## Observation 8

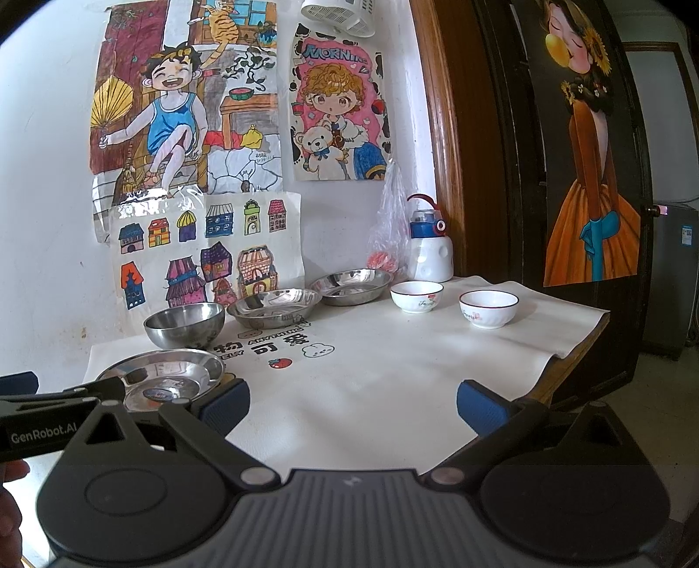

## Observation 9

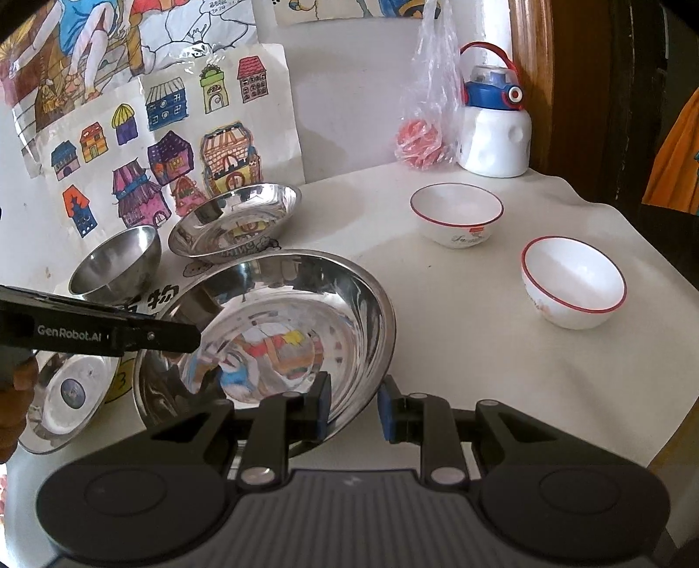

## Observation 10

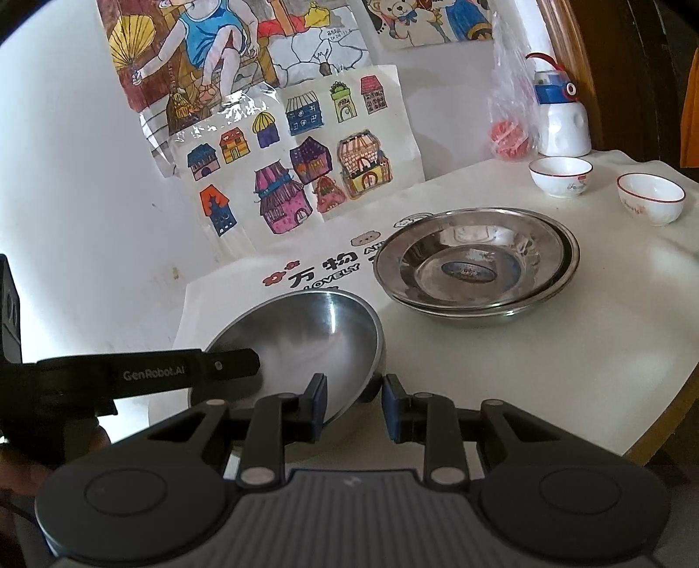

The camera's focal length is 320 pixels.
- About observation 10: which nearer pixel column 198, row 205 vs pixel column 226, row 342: Pixel column 226, row 342
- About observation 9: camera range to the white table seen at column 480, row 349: 20.7 cm
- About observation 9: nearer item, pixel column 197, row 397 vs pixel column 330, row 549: Pixel column 330, row 549
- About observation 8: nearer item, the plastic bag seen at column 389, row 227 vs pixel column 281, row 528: Pixel column 281, row 528
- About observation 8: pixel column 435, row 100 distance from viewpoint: 66.4 cm
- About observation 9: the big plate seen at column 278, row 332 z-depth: 20.3 cm
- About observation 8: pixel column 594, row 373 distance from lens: 105.8 cm
